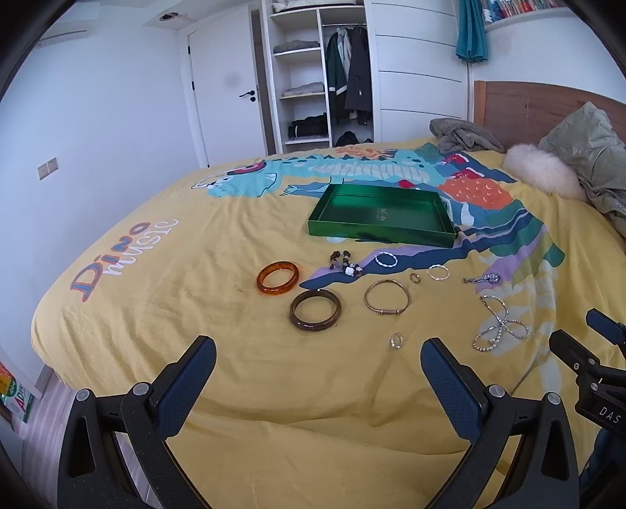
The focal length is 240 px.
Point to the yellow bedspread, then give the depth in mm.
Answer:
[235,392], 249 mm

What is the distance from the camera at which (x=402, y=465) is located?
0.144 meters

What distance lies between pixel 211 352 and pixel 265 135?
89.07 inches

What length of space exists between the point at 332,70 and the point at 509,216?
1.607 metres

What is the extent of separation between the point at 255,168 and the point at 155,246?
623mm

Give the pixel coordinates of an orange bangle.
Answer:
(278,278)

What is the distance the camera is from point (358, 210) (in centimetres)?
57.0

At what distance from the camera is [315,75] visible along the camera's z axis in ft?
5.434

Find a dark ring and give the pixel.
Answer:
(415, 278)

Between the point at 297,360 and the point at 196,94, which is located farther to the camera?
the point at 196,94

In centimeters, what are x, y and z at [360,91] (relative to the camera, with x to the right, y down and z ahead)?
(29.2, -122.3, 134.6)

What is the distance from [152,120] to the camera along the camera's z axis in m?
1.496

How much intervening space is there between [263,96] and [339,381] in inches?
88.51

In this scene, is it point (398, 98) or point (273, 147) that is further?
point (273, 147)

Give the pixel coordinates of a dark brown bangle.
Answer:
(315,310)

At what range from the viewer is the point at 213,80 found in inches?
65.57

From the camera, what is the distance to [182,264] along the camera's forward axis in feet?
1.496

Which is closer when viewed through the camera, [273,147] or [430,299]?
[430,299]

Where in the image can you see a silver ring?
(396,341)

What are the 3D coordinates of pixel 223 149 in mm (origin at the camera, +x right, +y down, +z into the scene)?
(-985, -1215, 2158)

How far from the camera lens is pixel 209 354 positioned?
0.311 ft

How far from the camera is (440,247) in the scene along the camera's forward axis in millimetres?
432
